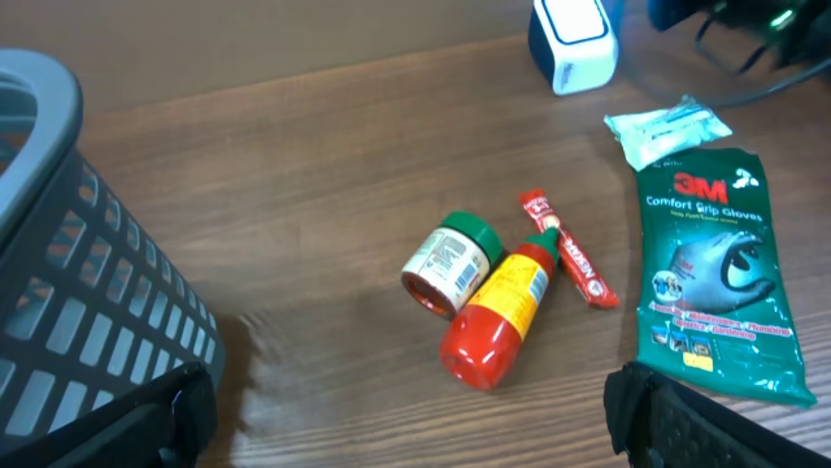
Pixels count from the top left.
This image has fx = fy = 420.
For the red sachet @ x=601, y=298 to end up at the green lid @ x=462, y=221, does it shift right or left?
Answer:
Left.
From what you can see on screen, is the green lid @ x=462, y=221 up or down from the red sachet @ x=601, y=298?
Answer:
Up.
